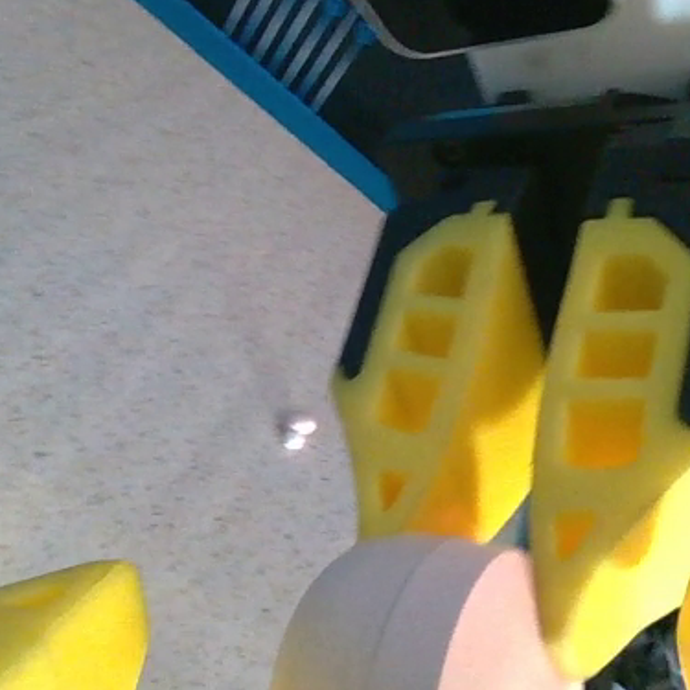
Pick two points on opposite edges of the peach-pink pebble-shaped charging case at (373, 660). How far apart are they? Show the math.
Actual size ~ 3.4 cm
Edges: (276, 660), (549, 660)
Apparent size = 549 - 276 = 273 px
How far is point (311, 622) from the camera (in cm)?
8.2
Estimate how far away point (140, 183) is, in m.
0.512
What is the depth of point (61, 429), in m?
0.379
